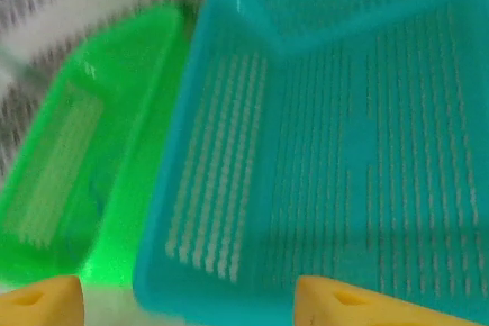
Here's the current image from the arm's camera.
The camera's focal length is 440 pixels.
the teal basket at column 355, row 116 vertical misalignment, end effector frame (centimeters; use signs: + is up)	-8.9
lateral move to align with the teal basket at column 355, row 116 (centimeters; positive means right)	15.4
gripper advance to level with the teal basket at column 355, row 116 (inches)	11.7
